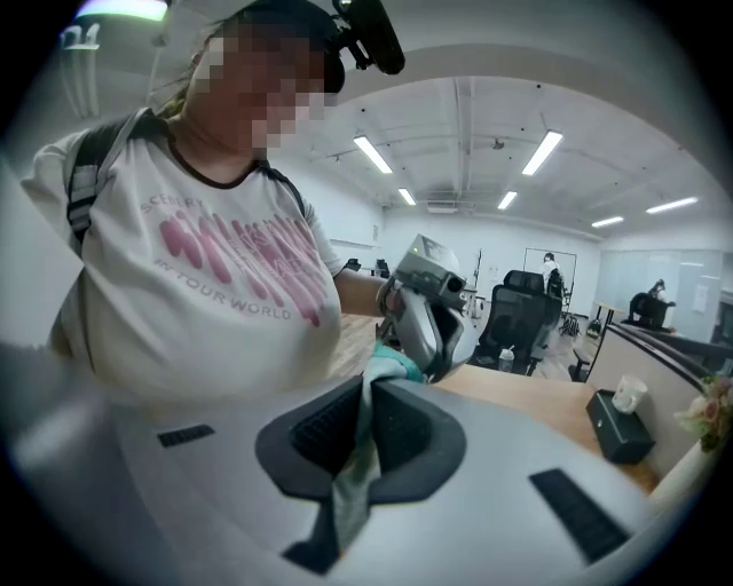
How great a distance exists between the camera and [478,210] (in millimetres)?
4726

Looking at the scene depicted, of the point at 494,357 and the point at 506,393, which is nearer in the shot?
the point at 506,393

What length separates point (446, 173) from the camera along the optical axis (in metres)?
3.65

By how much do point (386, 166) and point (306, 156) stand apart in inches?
68.27

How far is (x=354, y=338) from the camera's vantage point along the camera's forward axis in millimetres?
2503

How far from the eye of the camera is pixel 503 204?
11.896 feet

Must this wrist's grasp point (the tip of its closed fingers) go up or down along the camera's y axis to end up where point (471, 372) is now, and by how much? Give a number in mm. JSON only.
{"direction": "down", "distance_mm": 253}

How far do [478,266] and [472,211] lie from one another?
1788 millimetres

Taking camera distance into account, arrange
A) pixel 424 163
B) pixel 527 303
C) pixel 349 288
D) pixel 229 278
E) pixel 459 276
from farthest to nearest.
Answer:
pixel 424 163 > pixel 527 303 > pixel 349 288 > pixel 459 276 > pixel 229 278

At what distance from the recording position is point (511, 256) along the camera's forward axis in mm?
4332

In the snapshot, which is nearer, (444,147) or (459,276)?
(459,276)

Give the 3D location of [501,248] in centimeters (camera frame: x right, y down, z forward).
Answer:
(416.2, -131.0, 448.6)

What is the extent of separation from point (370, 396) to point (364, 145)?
3.32 meters

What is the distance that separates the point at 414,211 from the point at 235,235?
20.235 feet

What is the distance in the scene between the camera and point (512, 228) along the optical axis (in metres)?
4.28

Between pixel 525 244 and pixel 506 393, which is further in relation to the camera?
pixel 525 244

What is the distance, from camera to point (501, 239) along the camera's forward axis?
447.3cm

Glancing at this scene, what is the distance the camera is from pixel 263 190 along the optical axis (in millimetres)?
216

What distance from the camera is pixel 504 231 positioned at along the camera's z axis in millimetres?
4406

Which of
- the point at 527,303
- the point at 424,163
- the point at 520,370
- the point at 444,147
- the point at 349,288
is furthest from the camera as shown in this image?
the point at 424,163

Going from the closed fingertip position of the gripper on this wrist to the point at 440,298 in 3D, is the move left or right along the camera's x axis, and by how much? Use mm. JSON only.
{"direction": "right", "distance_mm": 98}

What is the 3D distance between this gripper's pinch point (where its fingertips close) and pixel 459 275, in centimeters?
17.3

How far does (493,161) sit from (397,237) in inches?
139.02

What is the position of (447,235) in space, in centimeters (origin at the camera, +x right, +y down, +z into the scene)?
(262.1, -182.0, 517.3)

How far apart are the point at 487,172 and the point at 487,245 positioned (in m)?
2.24

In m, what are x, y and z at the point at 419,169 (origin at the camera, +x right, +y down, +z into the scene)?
(1.319, -3.001, 3.668)

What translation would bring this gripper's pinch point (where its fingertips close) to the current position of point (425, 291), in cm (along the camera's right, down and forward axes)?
(7.8, -5.3, 9.6)
